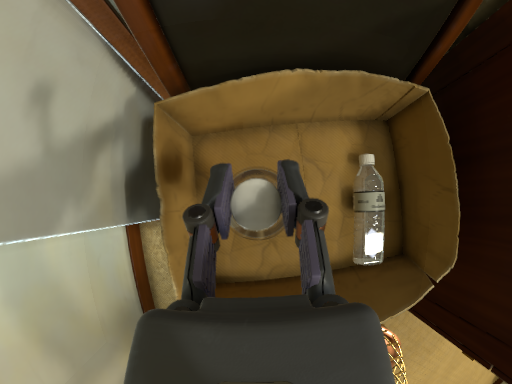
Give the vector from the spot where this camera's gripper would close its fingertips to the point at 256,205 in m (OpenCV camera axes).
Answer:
(0.001, 0.009, -0.007)

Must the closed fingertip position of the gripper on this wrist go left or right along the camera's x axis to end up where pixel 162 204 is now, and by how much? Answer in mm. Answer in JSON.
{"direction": "left", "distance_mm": 116}

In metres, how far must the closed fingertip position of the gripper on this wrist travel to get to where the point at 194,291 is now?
0.075

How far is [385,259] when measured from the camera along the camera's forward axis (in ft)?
1.356

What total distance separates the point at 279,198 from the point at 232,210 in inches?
1.12

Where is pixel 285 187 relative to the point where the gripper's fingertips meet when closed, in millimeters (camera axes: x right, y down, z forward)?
(16, -1, -19)

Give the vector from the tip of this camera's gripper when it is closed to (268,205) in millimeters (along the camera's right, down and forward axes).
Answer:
(8, 9, -7)

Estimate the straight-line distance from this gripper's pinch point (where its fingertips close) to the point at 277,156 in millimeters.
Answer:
308

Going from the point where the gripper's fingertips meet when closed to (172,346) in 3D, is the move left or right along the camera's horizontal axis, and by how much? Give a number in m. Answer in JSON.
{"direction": "left", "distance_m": 0.020}

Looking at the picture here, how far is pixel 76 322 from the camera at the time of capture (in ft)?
1.352

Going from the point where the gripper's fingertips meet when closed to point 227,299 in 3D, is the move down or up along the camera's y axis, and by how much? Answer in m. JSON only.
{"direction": "down", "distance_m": 0.033}

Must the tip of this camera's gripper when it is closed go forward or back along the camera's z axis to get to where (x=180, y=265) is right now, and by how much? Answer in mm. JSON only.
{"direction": "forward", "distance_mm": 156}

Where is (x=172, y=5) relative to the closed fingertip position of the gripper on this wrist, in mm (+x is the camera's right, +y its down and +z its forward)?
(-94, -209, 38)

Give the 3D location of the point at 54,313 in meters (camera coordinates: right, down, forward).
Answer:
(-0.527, 0.318, 0.345)

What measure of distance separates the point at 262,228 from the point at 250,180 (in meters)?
0.029

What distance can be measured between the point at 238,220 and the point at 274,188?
28 mm

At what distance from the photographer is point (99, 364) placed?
0.427 metres

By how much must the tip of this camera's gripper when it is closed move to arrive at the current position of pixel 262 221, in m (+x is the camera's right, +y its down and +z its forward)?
(0.004, 0.018, -0.007)

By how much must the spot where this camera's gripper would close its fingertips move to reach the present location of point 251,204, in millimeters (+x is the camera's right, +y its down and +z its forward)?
(-2, 8, -7)

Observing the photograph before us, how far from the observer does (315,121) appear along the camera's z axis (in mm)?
434
